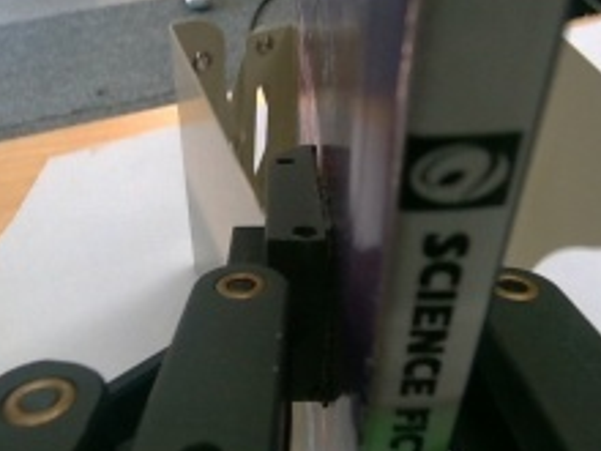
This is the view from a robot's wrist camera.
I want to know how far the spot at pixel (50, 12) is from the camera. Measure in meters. 1.623
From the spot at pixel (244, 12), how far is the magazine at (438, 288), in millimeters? 1773
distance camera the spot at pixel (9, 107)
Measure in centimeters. 139.3
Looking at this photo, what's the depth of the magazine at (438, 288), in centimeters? 5.4
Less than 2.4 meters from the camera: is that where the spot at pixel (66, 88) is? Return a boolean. true
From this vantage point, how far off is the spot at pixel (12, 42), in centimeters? 153.2
